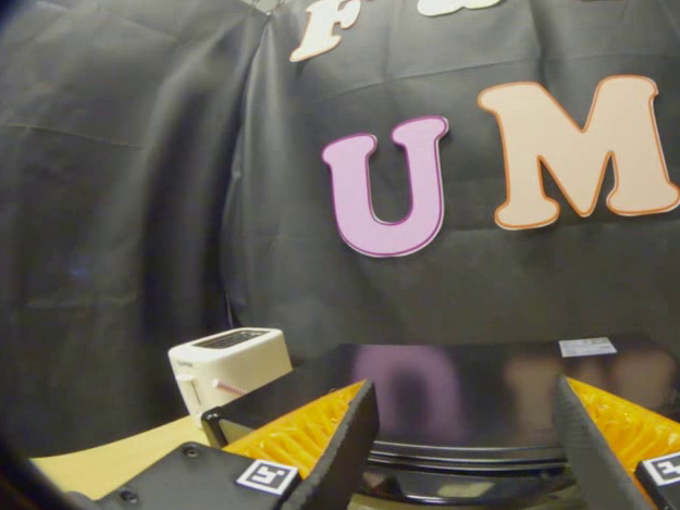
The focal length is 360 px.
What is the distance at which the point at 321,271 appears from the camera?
80.7 centimetres

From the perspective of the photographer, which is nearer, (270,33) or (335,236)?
(335,236)

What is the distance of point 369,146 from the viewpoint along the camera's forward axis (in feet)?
2.40

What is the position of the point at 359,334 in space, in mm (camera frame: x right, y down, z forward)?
(35, 197, 764)

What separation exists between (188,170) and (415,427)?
937 mm

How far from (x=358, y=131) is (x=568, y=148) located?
448 millimetres

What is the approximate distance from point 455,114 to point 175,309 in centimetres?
84.1

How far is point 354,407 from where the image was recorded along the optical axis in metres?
0.13

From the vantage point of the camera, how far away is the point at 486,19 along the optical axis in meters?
0.58

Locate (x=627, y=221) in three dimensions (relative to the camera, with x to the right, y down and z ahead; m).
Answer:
(0.473, -0.065, 0.452)

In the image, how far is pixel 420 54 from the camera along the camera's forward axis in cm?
67.2

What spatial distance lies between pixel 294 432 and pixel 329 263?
0.69 m

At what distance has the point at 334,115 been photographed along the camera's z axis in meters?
0.80

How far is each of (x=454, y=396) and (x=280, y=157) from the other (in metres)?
0.82

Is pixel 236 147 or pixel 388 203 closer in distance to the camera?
pixel 388 203

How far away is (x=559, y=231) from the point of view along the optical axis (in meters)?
0.52

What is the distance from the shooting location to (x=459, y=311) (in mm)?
633

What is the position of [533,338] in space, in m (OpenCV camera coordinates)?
(0.337, 0.181, 0.557)

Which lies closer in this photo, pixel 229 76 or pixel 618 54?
pixel 618 54

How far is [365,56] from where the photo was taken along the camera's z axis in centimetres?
76.1

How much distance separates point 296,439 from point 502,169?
606 mm
